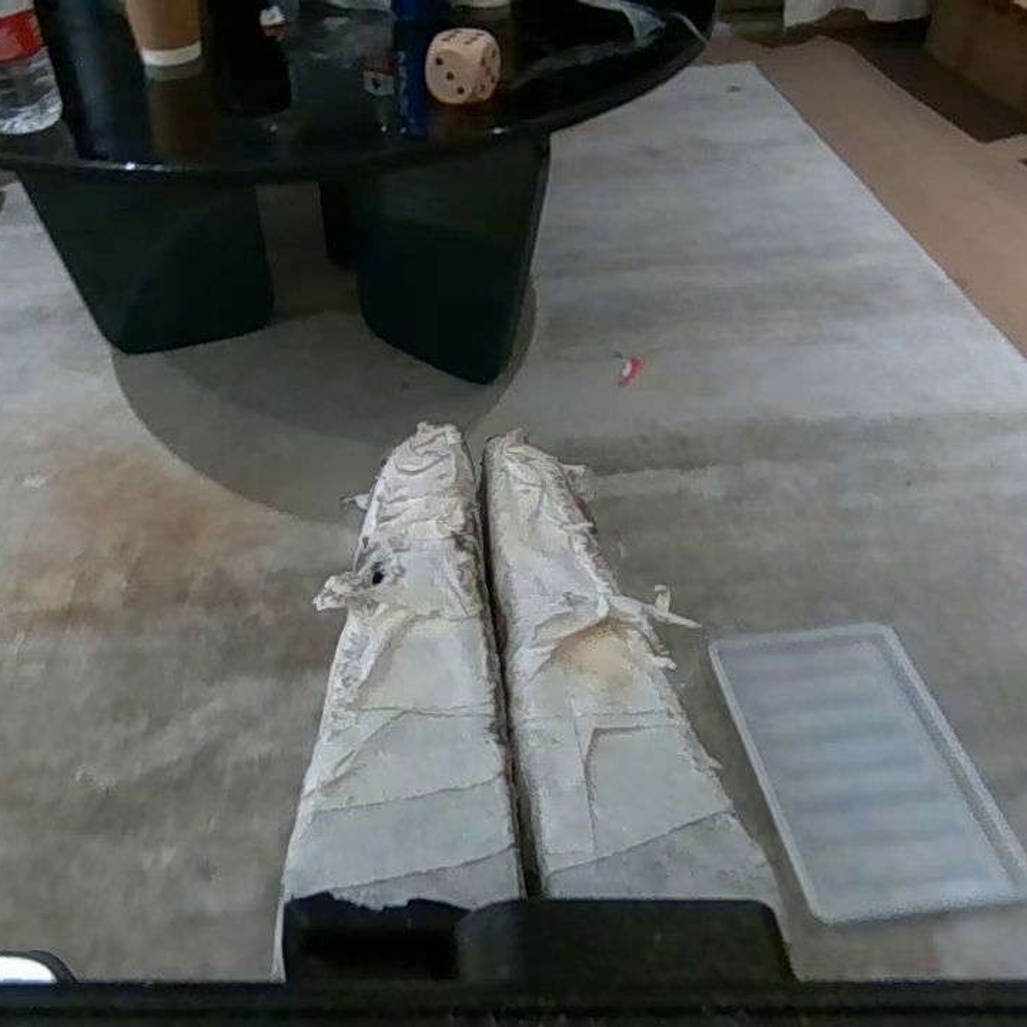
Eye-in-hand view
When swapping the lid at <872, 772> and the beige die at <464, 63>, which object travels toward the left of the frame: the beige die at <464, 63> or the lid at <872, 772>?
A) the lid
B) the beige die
A
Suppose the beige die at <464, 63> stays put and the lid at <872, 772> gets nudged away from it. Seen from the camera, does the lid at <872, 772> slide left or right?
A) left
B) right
B
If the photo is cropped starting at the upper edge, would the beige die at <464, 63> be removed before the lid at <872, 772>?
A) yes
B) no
A
